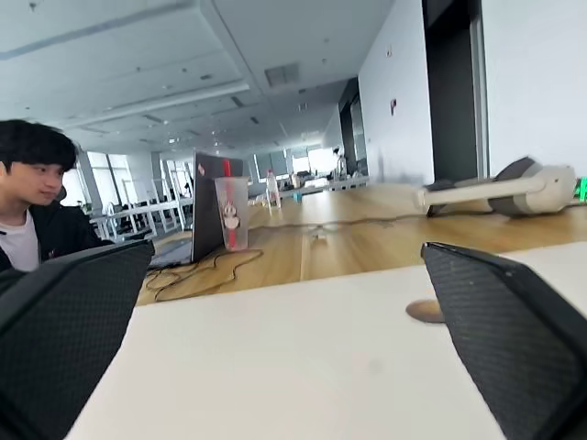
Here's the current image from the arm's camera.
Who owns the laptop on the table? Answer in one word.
Unknown

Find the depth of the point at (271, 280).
43.5 cm or so.

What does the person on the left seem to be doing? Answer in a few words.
Working on a laptop.

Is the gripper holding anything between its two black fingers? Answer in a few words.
No, it's empty.

